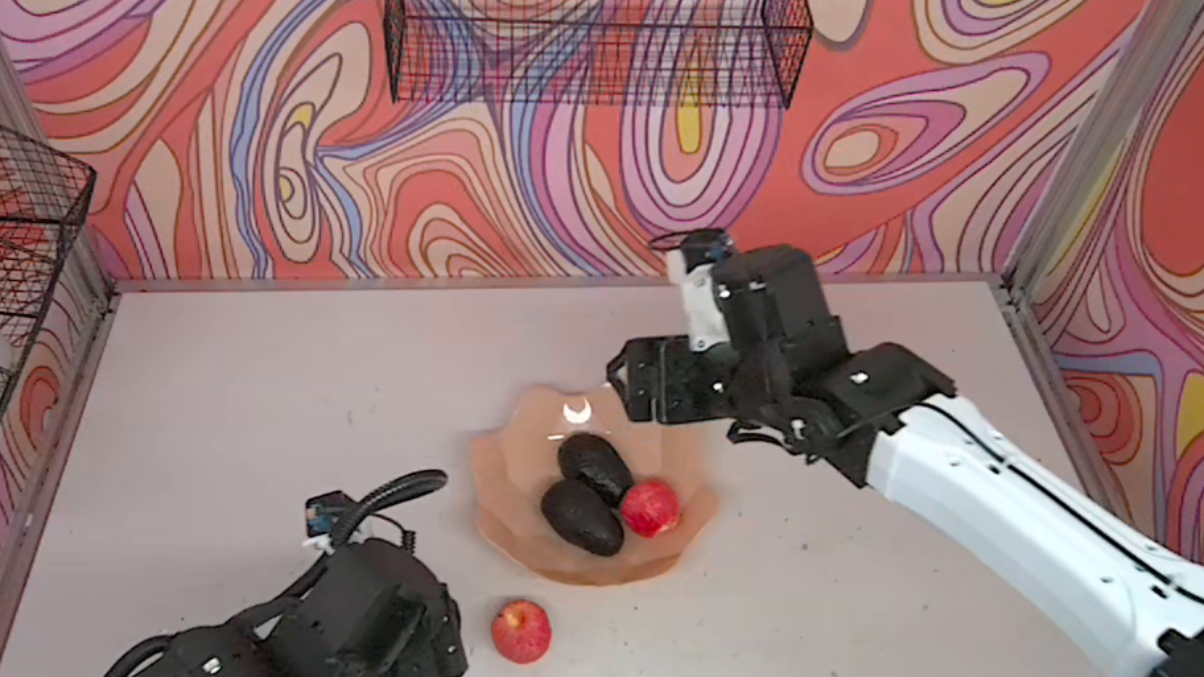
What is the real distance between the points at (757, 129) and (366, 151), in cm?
45.5
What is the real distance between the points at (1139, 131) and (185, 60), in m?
1.041
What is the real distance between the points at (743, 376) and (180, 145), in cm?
75.1
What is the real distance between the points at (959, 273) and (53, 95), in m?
1.136
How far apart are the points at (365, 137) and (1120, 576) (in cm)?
87.3
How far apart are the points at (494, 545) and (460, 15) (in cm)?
55.0
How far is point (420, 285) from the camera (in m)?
1.289
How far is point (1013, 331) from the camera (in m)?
1.227
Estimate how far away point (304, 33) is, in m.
1.017
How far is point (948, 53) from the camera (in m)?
1.056
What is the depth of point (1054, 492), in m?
0.517
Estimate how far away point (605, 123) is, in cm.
111.3
